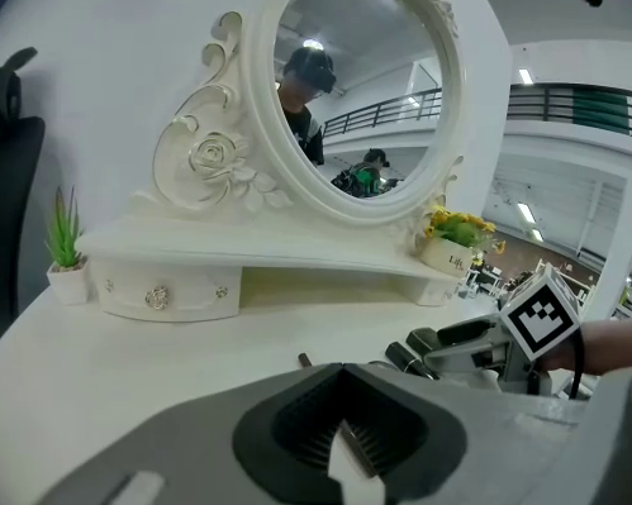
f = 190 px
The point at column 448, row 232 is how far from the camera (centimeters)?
38.9 centimeters

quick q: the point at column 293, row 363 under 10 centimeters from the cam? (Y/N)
N

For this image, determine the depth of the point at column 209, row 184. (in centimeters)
25.5 centimeters

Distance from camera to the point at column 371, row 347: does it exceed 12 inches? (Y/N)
N

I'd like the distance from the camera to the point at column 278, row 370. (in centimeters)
16.9 centimeters

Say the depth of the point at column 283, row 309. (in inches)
10.7 inches

